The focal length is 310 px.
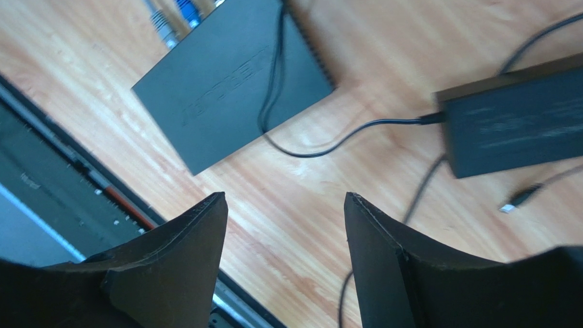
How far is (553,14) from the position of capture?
0.203 m

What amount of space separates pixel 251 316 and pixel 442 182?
0.915ft

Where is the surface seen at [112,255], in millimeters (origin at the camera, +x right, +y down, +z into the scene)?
(-44, 23, 76)

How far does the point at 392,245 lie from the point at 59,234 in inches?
19.42

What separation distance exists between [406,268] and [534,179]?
0.237 m

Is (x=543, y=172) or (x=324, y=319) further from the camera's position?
(x=324, y=319)

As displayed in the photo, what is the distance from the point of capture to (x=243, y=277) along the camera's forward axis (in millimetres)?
364

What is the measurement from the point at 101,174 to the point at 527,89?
1.392ft

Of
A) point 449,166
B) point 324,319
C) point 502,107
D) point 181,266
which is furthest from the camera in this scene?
point 324,319

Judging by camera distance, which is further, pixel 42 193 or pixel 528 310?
pixel 42 193

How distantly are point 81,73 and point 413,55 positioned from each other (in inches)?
12.83

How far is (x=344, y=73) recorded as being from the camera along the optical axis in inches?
9.88

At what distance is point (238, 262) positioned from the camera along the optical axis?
358 millimetres

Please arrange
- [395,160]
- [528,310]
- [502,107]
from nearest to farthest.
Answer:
1. [528,310]
2. [502,107]
3. [395,160]

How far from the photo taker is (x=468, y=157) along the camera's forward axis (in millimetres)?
209

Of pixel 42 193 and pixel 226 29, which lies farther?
pixel 42 193

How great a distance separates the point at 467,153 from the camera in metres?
0.208

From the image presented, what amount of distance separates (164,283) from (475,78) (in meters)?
0.244

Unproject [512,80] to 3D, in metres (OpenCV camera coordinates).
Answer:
(0.138, -0.052, 0.195)

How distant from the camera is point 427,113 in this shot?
24.5 centimetres

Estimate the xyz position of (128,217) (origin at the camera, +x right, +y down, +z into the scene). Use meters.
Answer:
(-0.202, 0.066, 0.379)

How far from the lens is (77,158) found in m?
0.385

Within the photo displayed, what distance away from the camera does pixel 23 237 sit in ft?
1.470
